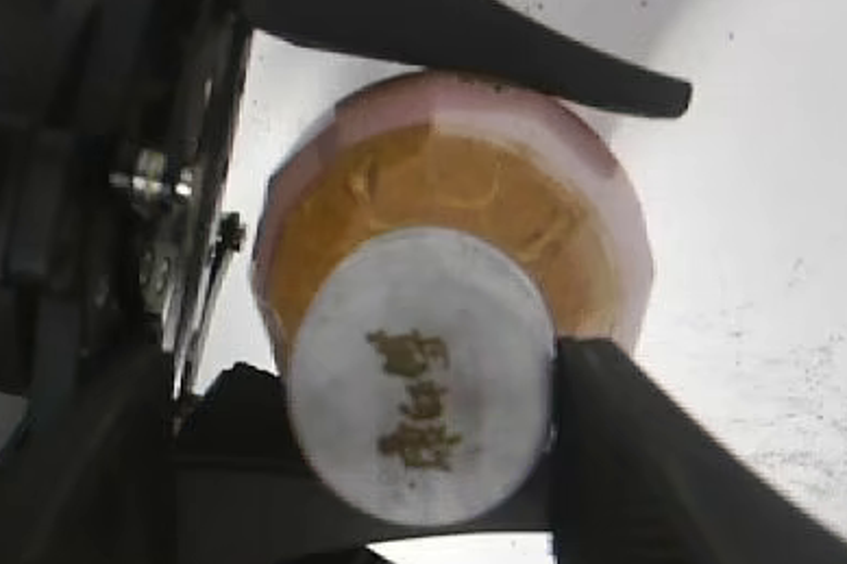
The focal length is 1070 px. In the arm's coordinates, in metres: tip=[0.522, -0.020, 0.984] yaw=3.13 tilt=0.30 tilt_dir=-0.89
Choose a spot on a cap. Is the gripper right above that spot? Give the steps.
Cap: pixel (419, 382)
Spot straight below the gripper: (364, 423)
Gap right in the image ≈ 0.007 m
Gap up in the image ≈ 0.009 m
Image right, in the arm's axes = (cos(yaw), sin(yaw)) = (cos(3.13), sin(3.13)) = (-1.000, 0.012)
Image up, in the arm's axes = (-sin(yaw), cos(yaw)) = (-0.012, -1.000)
Move = gap right * image right + gap up * image up = 0.007 * (-1.000, 0.012) + 0.009 * (-0.012, -1.000) = (-0.007, -0.009) m
Target = tip + move = (0.522, -0.020) + (-0.007, -0.009) = (0.515, -0.029) m
Distance to move = sqrt((-0.007)^2 + (-0.009)^2) = 0.011 m
Lined up (within 0.02 m)? 0.011 < 0.02, so yes
